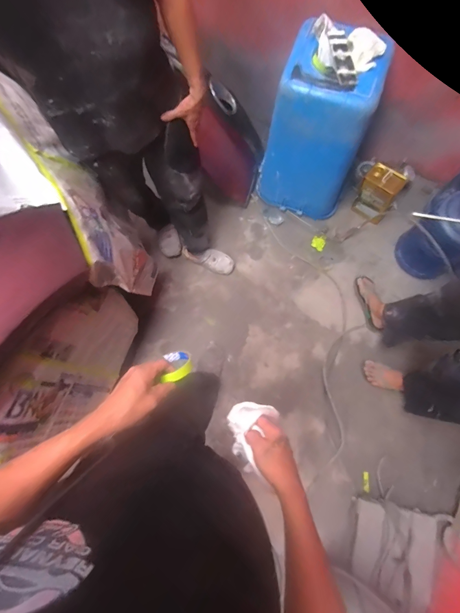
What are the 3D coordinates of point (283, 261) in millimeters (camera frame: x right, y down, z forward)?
(265, -221, 1512)

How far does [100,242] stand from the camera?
81.0 centimetres

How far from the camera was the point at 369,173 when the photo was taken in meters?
1.396

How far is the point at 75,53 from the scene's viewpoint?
24.97 inches

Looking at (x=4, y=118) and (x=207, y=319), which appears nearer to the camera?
(x=4, y=118)

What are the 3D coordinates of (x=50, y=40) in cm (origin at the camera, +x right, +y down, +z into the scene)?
(-35.4, -52.6, 60.3)

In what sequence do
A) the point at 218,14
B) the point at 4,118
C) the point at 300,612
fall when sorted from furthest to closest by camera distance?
the point at 218,14 → the point at 4,118 → the point at 300,612

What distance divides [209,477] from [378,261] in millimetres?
1361

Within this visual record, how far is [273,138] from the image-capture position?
4.234ft

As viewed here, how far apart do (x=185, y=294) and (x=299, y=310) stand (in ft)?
1.774

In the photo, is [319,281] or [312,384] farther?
[319,281]

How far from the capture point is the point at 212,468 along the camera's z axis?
573 mm

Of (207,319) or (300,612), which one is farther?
(207,319)

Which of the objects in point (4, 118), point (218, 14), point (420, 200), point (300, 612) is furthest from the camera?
point (420, 200)

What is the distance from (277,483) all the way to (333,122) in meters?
1.219

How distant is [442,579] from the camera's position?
1120mm

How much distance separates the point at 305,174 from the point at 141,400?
1.291m

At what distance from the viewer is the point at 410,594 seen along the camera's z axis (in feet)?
3.425

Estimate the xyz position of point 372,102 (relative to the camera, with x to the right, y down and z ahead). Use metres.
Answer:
(0.487, -0.696, 1.041)

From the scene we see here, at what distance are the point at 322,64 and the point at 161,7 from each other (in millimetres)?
651

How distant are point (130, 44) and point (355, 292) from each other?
1.203 m

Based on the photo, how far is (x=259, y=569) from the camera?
42.8 cm

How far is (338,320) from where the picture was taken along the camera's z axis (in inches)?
53.56
